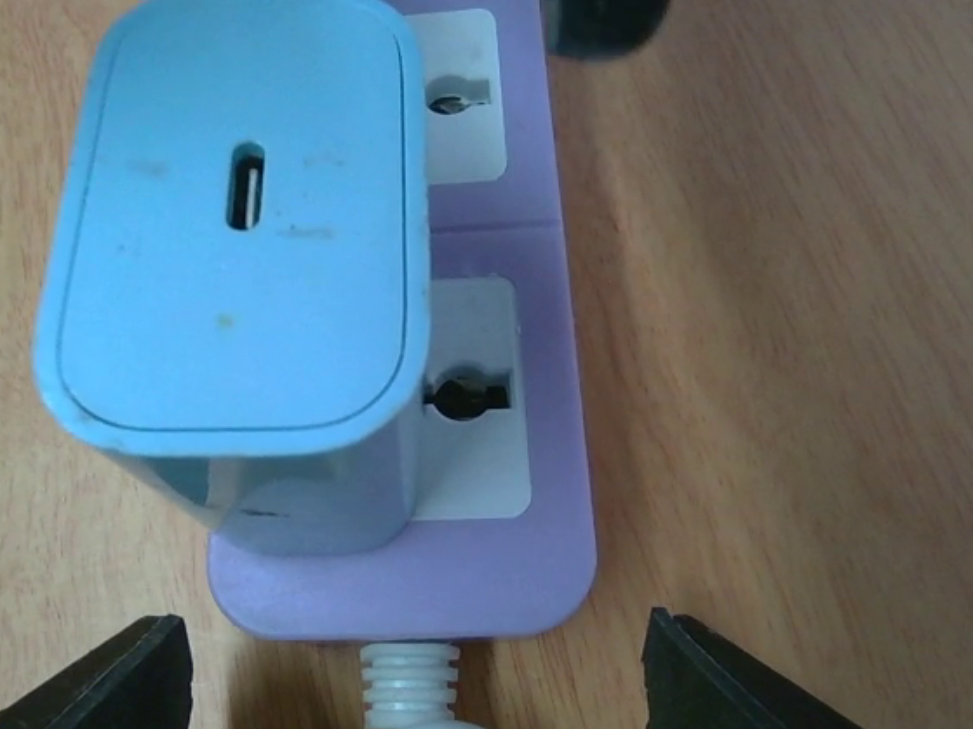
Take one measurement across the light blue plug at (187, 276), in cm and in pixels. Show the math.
Actual size ≈ 2.7 cm
Edge pixels: (47, 276), (429, 276)
Size in pixels = 429 - 47 = 382 px
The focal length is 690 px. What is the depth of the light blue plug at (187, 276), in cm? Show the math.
Distance = focal length × actual size / size in pixels = 690 × 2.7 / 382 = 4.9 cm
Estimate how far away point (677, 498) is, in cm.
11.3
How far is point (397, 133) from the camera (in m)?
0.053
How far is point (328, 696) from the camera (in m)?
0.108
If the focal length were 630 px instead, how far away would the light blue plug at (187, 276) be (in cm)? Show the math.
Distance = focal length × actual size / size in pixels = 630 × 2.7 / 382 = 4.5 cm
